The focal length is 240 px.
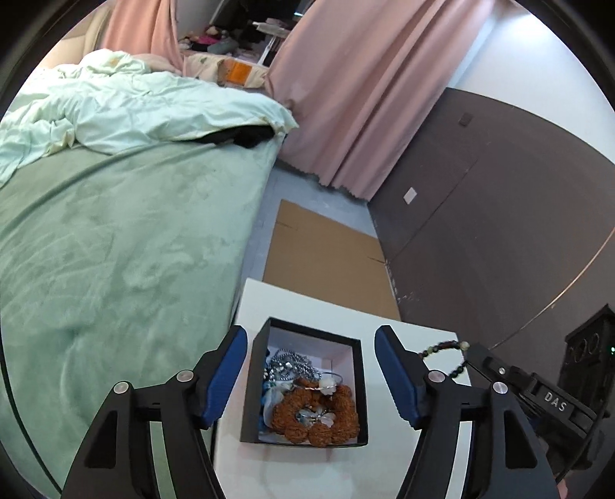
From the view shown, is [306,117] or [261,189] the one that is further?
[306,117]

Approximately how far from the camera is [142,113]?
391 millimetres

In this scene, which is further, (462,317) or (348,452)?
(462,317)

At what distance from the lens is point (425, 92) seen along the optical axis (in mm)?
1069

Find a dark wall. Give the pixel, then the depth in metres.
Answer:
(481, 211), 0.785 metres

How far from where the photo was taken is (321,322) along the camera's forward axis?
1.024 feet

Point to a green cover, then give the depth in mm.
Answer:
(115, 250), 229 mm

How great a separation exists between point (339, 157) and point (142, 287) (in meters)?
1.471

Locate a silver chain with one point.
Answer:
(288, 363)

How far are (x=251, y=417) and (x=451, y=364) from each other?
382 mm

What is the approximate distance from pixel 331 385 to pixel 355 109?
1.513 m

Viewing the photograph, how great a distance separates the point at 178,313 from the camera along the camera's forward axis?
0.231 m

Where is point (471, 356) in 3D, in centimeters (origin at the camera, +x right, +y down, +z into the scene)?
(13.5, 7.5, 15.4)

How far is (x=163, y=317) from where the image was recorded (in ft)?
0.714

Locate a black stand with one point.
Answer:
(588, 357)

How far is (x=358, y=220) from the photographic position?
1569 millimetres

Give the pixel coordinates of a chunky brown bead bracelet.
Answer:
(319, 417)

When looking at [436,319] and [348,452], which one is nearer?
[348,452]

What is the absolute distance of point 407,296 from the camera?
109.9cm

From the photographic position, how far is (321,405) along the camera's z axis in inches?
7.78

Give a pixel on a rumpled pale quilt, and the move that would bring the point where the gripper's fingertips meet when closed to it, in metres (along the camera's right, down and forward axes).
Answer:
[135, 111], offset (-0.438, -0.426, 0.244)

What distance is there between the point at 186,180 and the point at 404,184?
4.465 ft

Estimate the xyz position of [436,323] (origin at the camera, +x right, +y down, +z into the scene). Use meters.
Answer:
(0.532, 0.235, 0.869)
